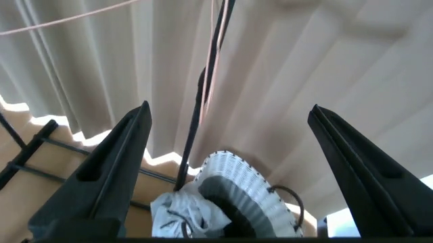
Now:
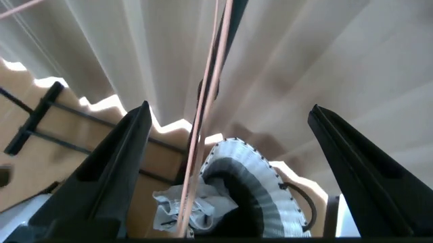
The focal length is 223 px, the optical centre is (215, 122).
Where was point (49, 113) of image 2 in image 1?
[41, 149]
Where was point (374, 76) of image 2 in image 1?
[326, 82]
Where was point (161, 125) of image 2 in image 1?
[152, 157]
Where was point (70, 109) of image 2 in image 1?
[63, 145]
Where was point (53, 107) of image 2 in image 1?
[45, 143]
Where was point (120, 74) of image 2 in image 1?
[119, 103]
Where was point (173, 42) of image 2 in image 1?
[171, 67]
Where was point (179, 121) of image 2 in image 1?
[169, 154]
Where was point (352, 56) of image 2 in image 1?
[307, 66]
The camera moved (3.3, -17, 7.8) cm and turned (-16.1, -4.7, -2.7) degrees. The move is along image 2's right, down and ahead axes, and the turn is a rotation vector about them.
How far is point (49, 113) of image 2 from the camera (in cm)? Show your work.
Same point in image 1: (41, 149)
Lens distortion: small
Without the rotation = (41, 149) rotated by (16.1, 4.7, 2.7) degrees = (68, 79)
Shift in y = 79 - 113 = -34 px
Pixels from centre = 79 - 122 = -43 px
Depth = (focal length * move down - pixels from centre * move ahead) / shift = (223 * (-17) - (-43) * 7.8) / (-34) = (-3791 - (-335.4)) / (-34) = -3455.6 / (-34) = 101.6 cm
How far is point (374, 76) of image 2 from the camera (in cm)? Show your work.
Same point in image 1: (326, 82)
Lens distortion: small
Without the rotation = (326, 82) rotated by (16.1, 4.7, 2.7) degrees = (366, 15)
Shift in y = 15 - 76 = -61 px
Pixels from centre = 15 - 122 = -107 px
Depth = (focal length * move down - pixels from centre * move ahead) / shift = (223 * (-17) - (-107) * 7.8) / (-61) = (-3791 - (-834.6)) / (-61) = -2956.4 / (-61) = 48.5 cm
